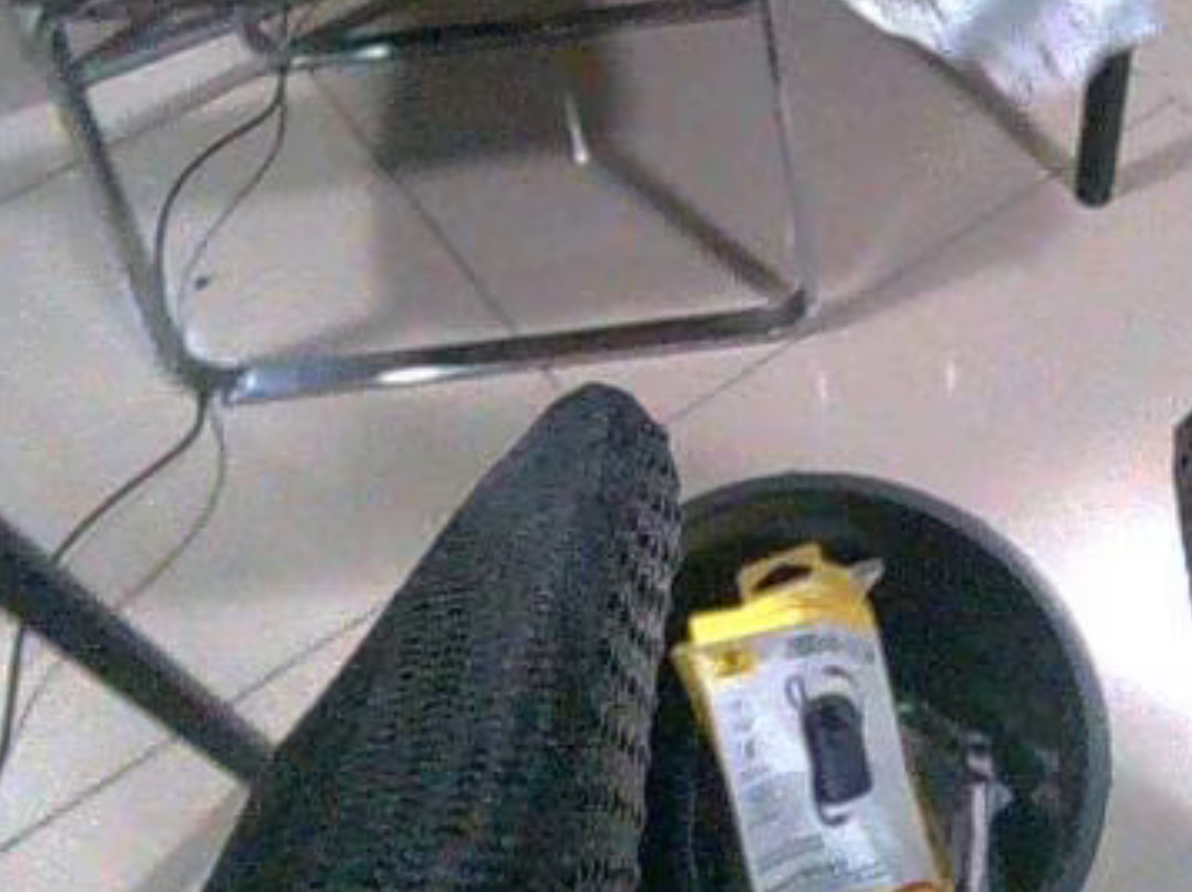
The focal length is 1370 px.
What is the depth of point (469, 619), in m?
0.072
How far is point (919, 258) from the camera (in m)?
0.998
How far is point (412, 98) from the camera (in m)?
1.115
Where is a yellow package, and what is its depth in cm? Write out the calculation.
Location: (782, 669)
Edge pixels: (728, 793), (901, 745)
Size in pixels = √((901 − 728)² + (793 − 745)²) = 180 px
Actual size ≈ 8.5 cm
Distance from the camera = focal length × actual size ÷ size in pixels = 1370 × 8.5 ÷ 180 = 64.7 cm
